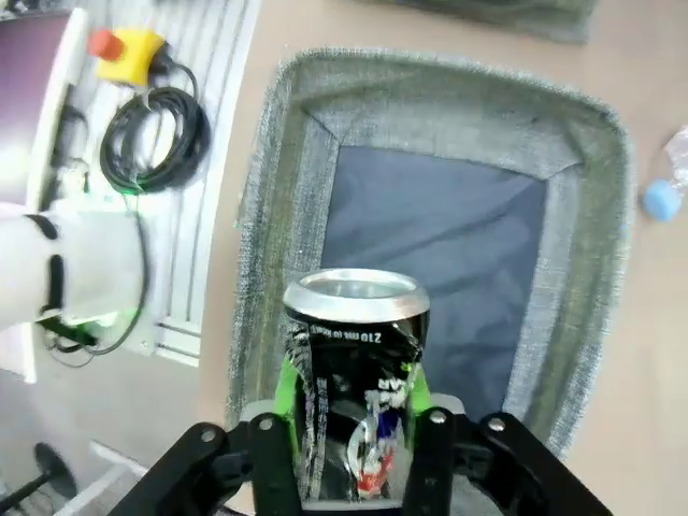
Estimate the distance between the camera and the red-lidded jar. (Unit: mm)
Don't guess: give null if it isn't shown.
null
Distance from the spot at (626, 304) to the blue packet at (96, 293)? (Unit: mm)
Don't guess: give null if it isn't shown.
null
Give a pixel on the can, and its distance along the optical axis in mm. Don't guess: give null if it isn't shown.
(355, 355), 111 millimeters
